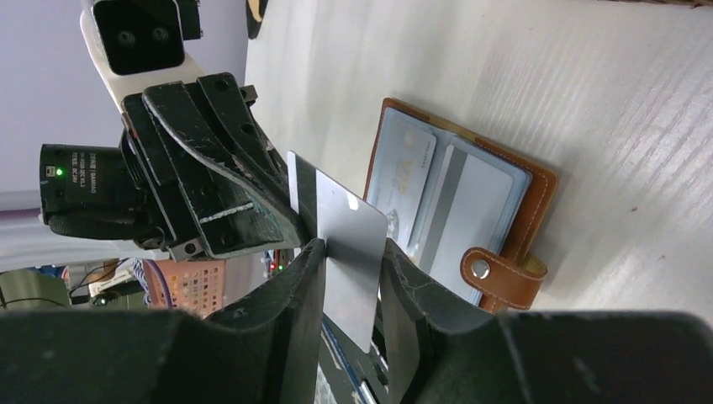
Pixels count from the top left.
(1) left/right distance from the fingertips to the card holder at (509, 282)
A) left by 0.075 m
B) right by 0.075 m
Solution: B
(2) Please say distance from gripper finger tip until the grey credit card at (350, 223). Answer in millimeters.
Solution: 19 mm.
